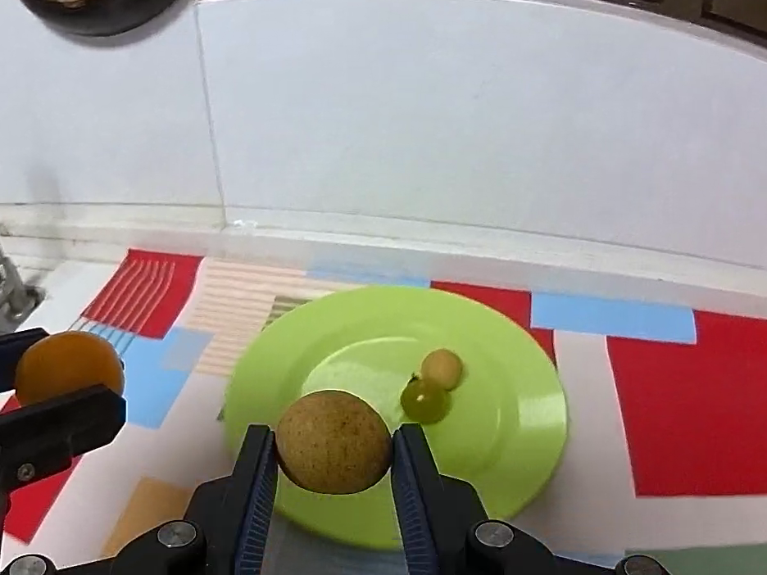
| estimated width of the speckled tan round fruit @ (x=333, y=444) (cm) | 2.5 |
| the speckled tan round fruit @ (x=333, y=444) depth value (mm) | 106 |
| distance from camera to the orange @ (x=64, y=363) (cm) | 12.9 |
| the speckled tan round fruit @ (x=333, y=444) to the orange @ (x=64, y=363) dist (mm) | 82 |
